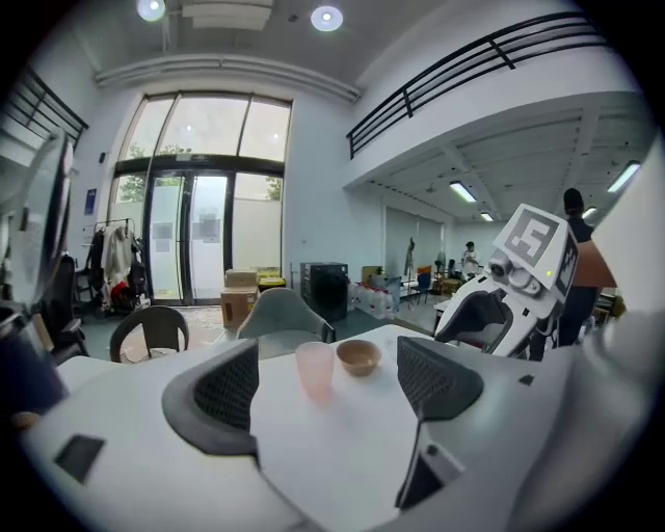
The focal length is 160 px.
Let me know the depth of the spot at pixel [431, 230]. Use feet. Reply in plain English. Looks like 18.2ft.
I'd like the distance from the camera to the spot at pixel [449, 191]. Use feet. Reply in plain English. The spot at pixel [449, 191] sits about 12.0ft away.
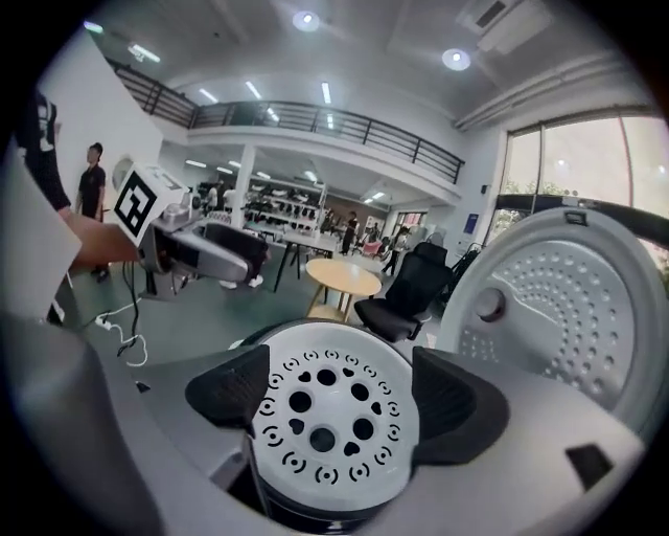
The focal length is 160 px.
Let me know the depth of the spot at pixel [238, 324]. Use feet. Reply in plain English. Looks like 5.1ft.
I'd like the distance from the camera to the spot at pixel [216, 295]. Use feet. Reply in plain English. The spot at pixel [216, 295] sits about 6.0ft away.
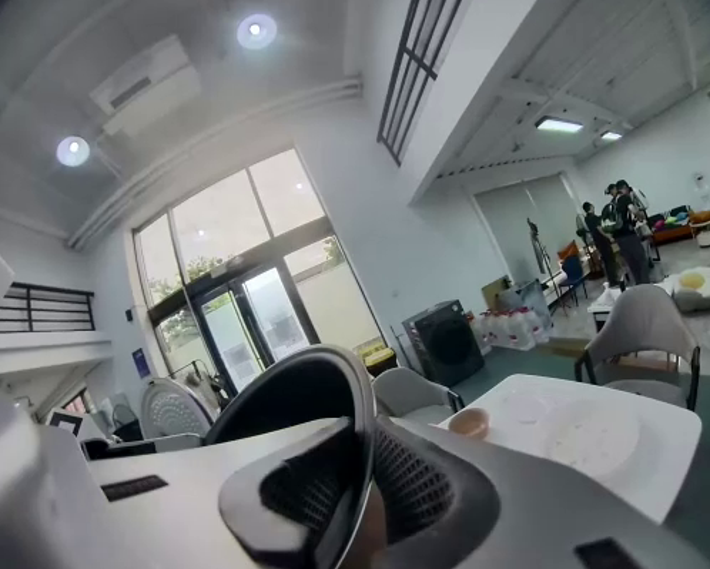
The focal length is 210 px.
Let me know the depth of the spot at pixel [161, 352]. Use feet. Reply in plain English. Looks like 11.0ft.
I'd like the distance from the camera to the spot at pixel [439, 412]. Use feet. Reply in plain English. The spot at pixel [439, 412] sits about 3.6ft away.
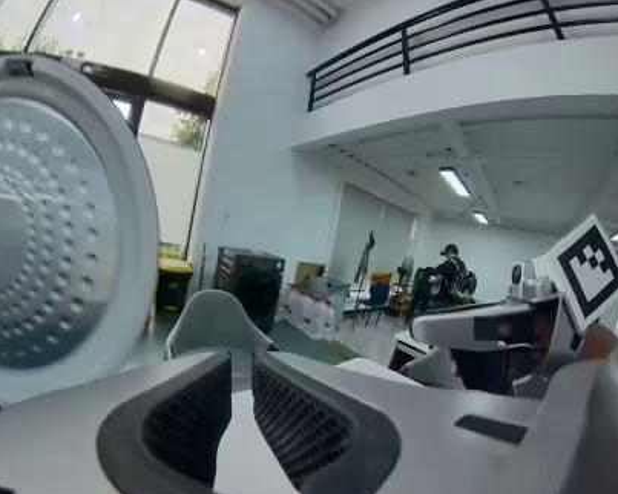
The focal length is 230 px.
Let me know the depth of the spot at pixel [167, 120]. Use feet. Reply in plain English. Looks like 8.9ft.
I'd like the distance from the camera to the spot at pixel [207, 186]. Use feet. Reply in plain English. The spot at pixel [207, 186] sits about 9.9ft away.
